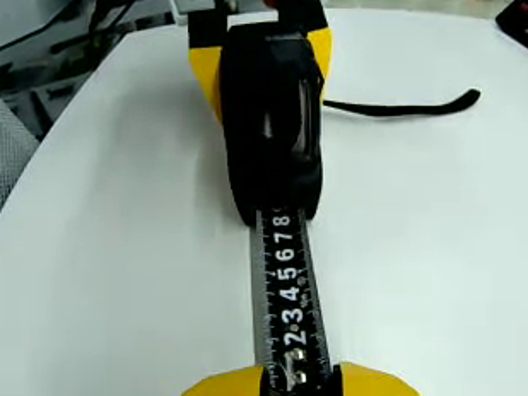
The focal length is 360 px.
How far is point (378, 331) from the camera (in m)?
0.143
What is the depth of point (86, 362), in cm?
12.7
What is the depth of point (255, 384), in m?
0.088
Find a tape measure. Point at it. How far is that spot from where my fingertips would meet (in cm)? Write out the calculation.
Where the fingertips would meet: pixel (313, 349), depth ≈ 12.5 cm
Tape measure: pixel (291, 342), depth ≈ 12.3 cm
Forward = object depth − fingertip depth = 12.3 − 12.5 = -0.2 cm
Right of the fingertips ≈ -0.8 cm
Down from the fingertips ≈ -0.4 cm
Distance = √(forward² + right² + down²) = √((-0.2)² + (-0.8)² + (-0.4)²) = 0.9 cm
